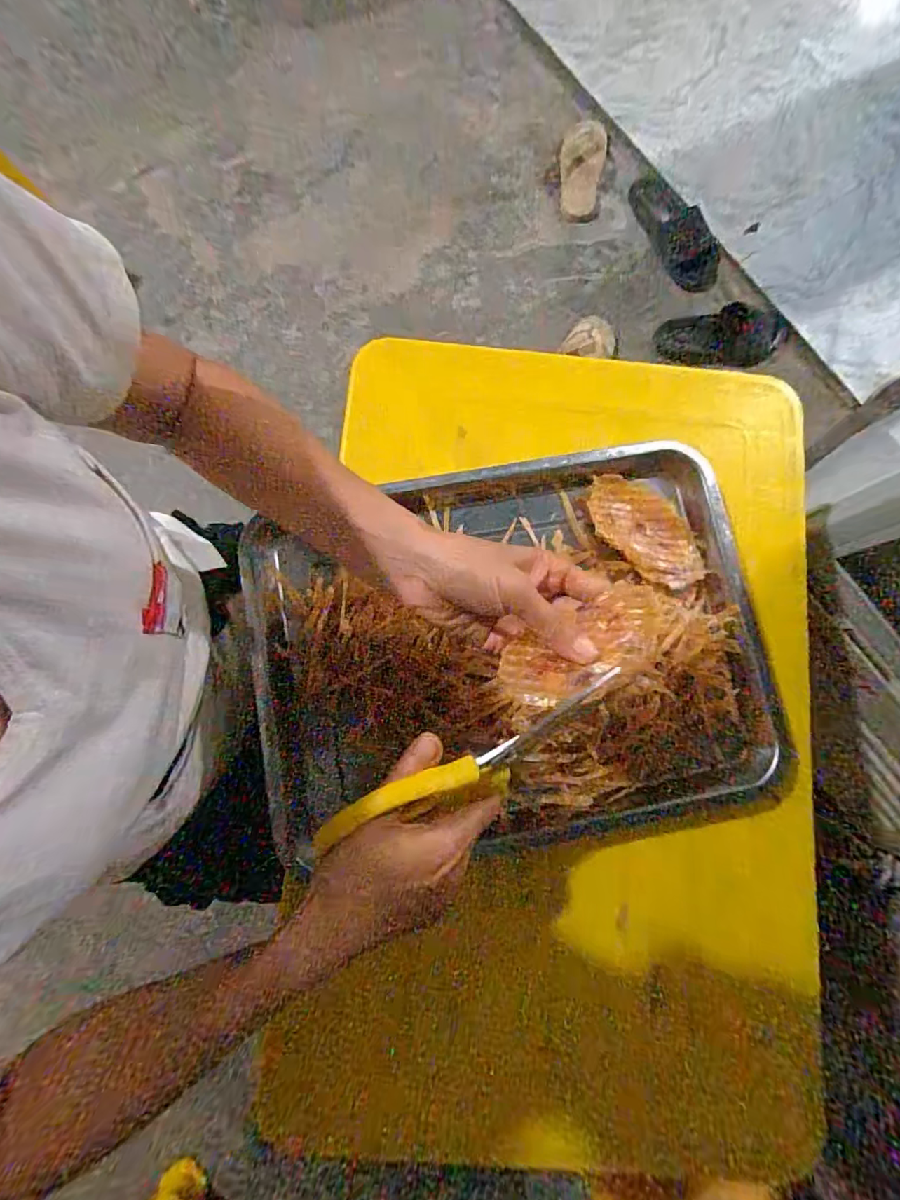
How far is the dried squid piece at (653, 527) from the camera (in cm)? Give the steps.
Edge pixels: (592, 480), (701, 582)
Actual span: about 12.6 cm
Apparent span = sqrt((701 - 592)^2 + (582 - 480)^2) = 149 px
Focal length: about 500 px
Distance from the camera = focal length * actual span / apparent span = 500 * 12.6 / 149 = 42.3 cm
